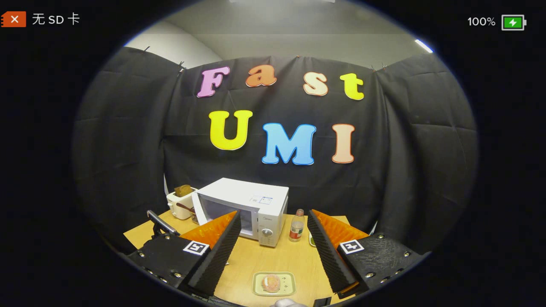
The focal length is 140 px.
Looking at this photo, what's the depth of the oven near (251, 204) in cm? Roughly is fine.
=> 52
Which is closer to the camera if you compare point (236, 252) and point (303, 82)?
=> point (236, 252)
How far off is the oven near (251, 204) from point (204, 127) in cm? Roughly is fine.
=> 79
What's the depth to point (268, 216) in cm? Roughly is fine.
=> 46
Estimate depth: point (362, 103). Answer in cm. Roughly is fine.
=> 82
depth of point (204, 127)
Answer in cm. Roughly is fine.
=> 96
